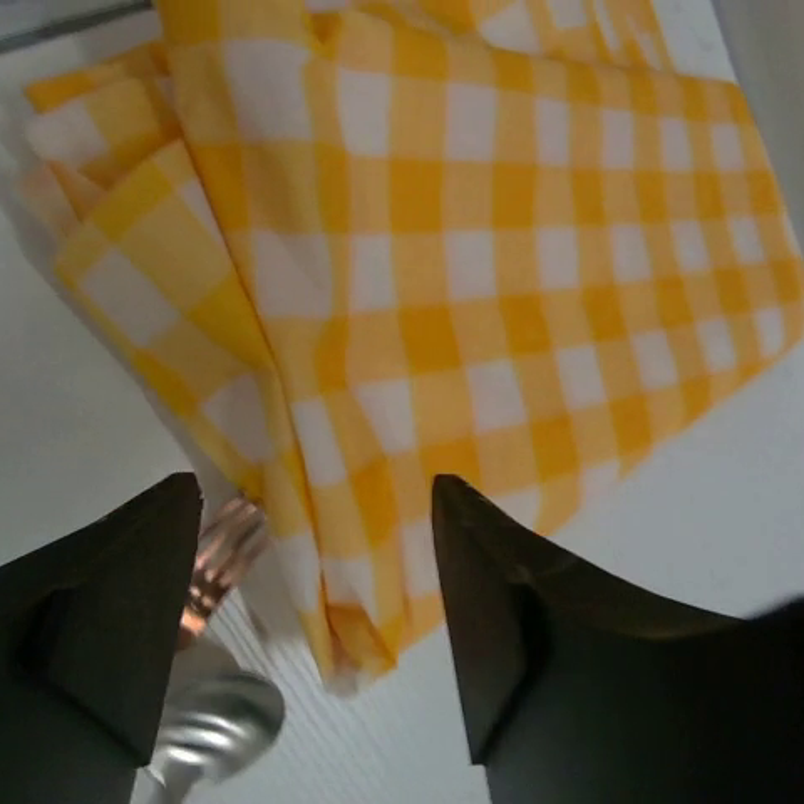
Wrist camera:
Does a band rising from the image's bottom edge touch the fork seen at (x=228, y=545) before it touches the spoon seen at (x=220, y=731)?

No.

Suppose someone pokes the fork seen at (x=228, y=545) so it slides left in the picture; does it go toward the centre or away from the centre of the frame?

Away from the centre.

Would nudging the camera leftward bring the spoon seen at (x=220, y=731) closer to the middle of the view?

Yes.

To drag the spoon seen at (x=220, y=731) toward the centre of the photo, which way should it be pulled, left or right?

Right.

